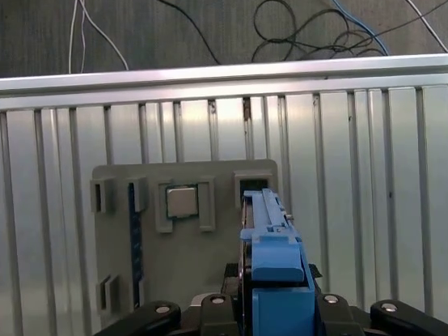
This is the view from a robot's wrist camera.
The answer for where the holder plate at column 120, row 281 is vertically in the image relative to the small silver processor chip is down.
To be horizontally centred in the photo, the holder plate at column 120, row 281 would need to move right.
